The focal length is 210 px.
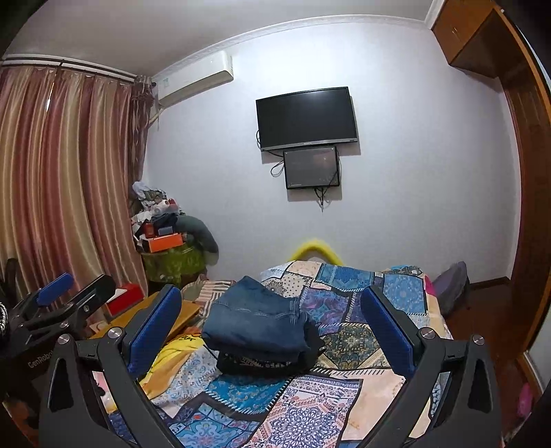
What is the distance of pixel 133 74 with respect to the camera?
4.781ft

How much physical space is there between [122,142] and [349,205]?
2.057 meters

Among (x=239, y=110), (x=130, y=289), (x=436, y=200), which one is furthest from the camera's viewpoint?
(x=239, y=110)

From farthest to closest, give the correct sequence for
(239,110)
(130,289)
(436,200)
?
(239,110)
(436,200)
(130,289)

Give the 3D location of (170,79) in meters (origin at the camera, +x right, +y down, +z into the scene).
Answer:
(-0.949, -1.440, 1.519)

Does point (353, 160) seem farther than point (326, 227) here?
No

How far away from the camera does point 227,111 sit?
158.5 cm

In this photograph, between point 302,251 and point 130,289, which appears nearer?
point 130,289

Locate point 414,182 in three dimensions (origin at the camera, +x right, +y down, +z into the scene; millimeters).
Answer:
(1077, -340, 1272)

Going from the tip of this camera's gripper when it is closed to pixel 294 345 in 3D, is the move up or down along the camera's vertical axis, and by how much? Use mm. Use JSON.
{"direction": "down", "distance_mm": 219}

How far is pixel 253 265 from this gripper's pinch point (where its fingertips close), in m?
1.712

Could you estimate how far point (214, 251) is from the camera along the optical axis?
72.63 inches

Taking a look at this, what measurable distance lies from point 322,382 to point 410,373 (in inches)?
17.54

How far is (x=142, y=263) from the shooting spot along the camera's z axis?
1604 mm

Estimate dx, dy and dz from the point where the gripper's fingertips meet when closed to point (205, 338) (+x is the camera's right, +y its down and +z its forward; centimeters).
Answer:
(-14.8, 21.8, 29.9)

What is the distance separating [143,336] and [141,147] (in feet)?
7.448

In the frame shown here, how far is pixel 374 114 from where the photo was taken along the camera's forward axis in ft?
4.118

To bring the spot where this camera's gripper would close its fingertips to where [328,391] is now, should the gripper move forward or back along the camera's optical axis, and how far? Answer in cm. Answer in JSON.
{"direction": "forward", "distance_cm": 22.9}

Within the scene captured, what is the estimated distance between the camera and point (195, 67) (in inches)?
56.28

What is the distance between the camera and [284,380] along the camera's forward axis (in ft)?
1.417

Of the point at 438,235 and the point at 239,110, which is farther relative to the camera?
the point at 239,110

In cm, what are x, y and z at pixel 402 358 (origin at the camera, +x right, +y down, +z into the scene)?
(6.1, 5.9, 6.9)

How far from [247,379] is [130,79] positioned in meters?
2.595

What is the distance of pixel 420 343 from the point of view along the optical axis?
0.214 ft

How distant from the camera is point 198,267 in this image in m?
1.792

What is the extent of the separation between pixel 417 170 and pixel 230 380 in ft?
5.464

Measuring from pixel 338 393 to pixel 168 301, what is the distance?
45.8 centimetres
